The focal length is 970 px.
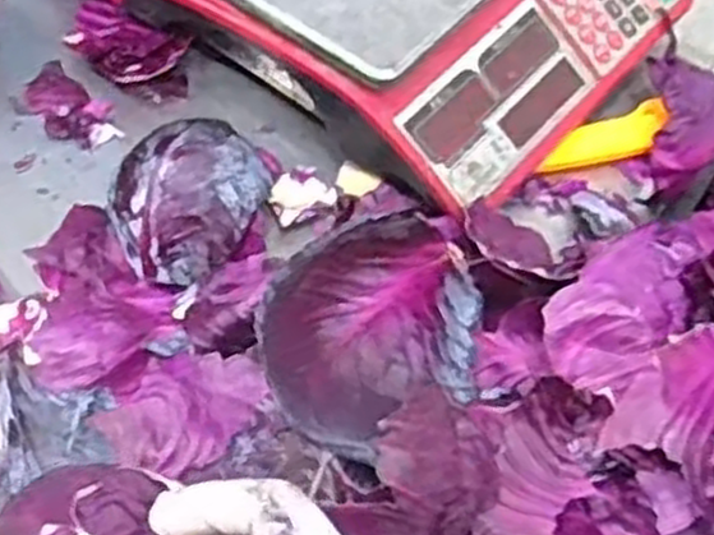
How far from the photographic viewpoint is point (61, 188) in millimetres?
641

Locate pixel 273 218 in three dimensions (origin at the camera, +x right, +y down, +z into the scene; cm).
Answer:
(-5.9, -3.2, 64.4)

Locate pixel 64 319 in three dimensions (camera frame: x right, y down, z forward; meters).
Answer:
(-0.177, 0.032, 0.560)

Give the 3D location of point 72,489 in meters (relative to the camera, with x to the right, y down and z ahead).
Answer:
(-0.101, 0.078, 0.328)

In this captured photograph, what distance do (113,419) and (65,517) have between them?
0.216m

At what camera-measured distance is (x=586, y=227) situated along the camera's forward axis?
0.663 m

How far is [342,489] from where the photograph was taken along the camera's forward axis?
1.654 ft

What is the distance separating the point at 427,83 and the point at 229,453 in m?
0.270

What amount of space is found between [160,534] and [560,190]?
0.439 metres

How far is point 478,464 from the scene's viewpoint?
19.91 inches

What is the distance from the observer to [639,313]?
0.526m

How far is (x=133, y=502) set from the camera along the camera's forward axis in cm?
33.1

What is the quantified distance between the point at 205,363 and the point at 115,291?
3.37 inches

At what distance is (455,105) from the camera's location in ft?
2.101

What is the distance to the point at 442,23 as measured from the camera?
62.0 cm

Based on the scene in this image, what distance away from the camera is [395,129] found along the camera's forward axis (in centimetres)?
61.4
